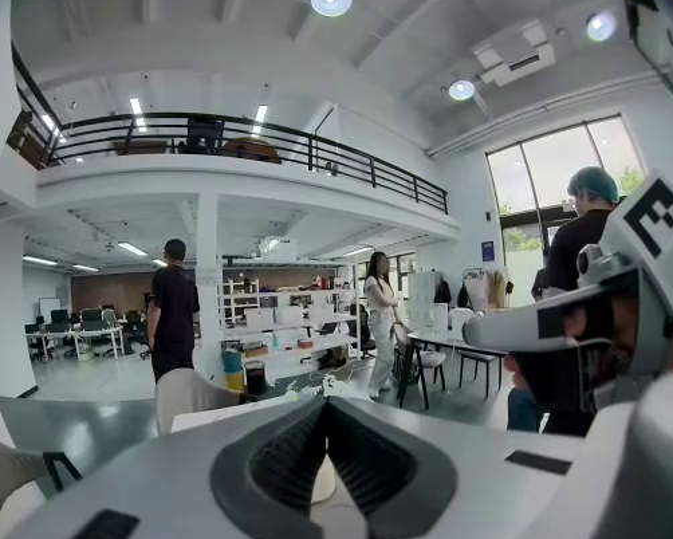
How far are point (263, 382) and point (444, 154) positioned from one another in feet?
22.011

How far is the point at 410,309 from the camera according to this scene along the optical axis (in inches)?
215.82

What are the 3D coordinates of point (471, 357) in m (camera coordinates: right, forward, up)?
(1.498, 1.888, -0.915)

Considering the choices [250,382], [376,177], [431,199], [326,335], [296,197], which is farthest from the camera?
[431,199]

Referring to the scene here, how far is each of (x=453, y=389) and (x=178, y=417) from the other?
8.417 feet

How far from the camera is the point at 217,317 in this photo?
6.654 feet

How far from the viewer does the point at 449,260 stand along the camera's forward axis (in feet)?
16.607

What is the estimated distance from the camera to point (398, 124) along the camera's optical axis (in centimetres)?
456.5

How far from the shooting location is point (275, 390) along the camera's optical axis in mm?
2056

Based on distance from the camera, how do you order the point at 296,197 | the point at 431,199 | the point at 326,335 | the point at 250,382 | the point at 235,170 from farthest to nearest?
the point at 431,199 > the point at 326,335 > the point at 296,197 > the point at 235,170 > the point at 250,382

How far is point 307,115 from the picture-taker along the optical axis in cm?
475.9

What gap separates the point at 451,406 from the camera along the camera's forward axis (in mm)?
1591

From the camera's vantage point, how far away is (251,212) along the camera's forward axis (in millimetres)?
3470

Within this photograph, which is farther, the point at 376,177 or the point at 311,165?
the point at 376,177

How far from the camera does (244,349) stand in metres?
2.389

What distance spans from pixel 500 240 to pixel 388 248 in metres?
3.320

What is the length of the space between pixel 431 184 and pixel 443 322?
409.6 cm

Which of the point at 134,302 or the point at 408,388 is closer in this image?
the point at 408,388

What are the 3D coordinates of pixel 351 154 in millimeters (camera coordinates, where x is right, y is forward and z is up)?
(308, 3710, 2195)

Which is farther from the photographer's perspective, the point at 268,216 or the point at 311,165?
the point at 268,216

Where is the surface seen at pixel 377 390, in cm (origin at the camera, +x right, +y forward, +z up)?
(47.0, 198.0, -132.4)

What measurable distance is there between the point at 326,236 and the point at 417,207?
2292mm

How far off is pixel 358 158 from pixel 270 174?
80.47 inches
